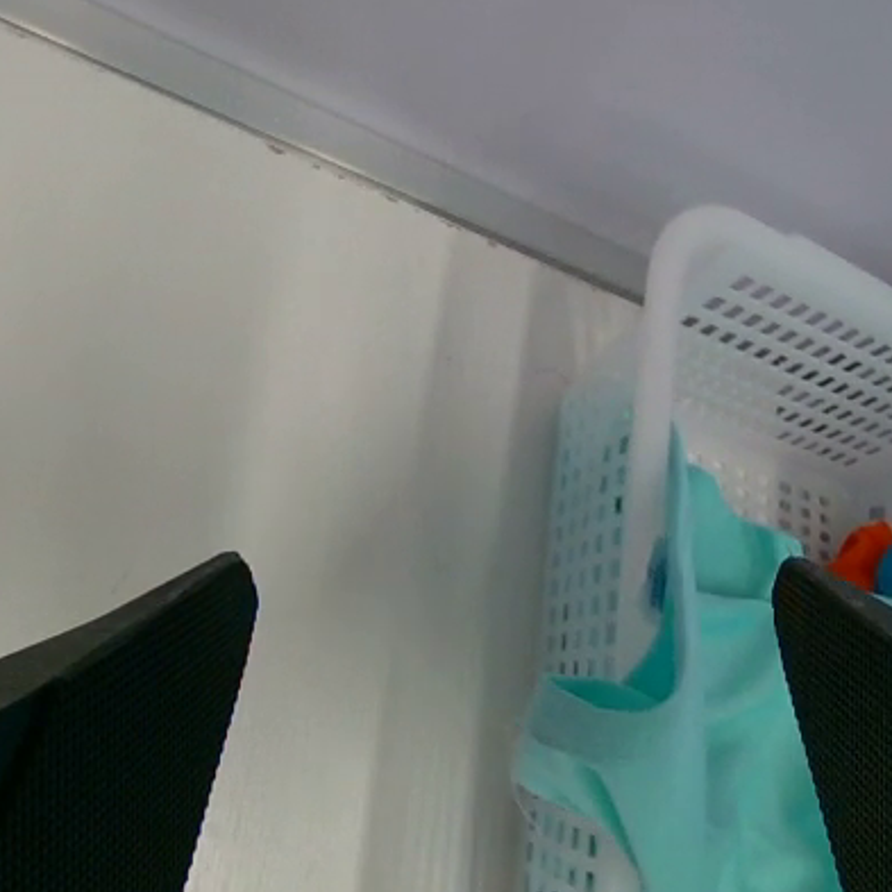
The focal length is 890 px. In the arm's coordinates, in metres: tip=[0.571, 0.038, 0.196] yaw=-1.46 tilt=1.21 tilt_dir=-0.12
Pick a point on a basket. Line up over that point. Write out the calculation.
Basket: at (840, 409)
Going straight down, the gripper lands at: (232, 645)
Gap right in the image ≈ 0.254 m
Gap up in the image ≈ 0.117 m
Image right, in the arm's axes = (cos(yaw), sin(yaw)) = (cos(-1.46), sin(-1.46)) = (0.111, -0.994)
Image up, in the arm's axes = (-sin(yaw), cos(yaw)) = (0.994, 0.111)
Move = gap right × image right + gap up × image up = 0.254 × (0.111, -0.994) + 0.117 × (0.994, 0.111) = (0.144, -0.239) m
New position = tip + move = (0.571, 0.038) + (0.144, -0.239) = (0.715, -0.201) m
Distance to move = √(0.144² + (-0.239)²) = 0.279 m
Lined up before the move (within 0.02 m)? 0.279 ≥ 0.02, so no
